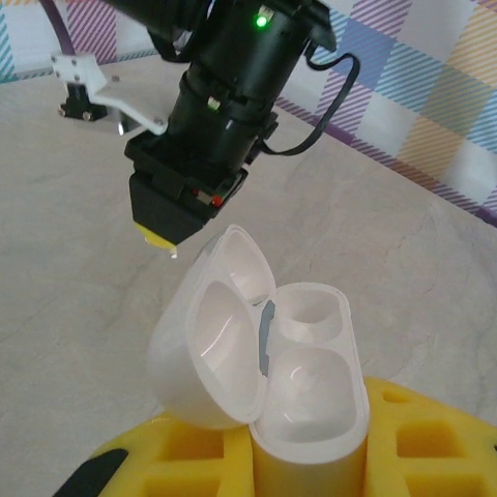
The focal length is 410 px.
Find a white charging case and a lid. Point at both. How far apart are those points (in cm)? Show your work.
White charging case: at (285, 378), depth ≈ 7.7 cm
Lid: at (230, 295), depth ≈ 8.3 cm
Offset across the image ≈ 1.9 cm
Depth offset = 8.3 - 7.7 = 0.6 cm
Straight-line distance = √(offset across the image² + depth offset²) = √(1.9² + 0.6²) = 2.0 cm
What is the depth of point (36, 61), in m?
0.565
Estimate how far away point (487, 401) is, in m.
0.389
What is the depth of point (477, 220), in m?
0.649
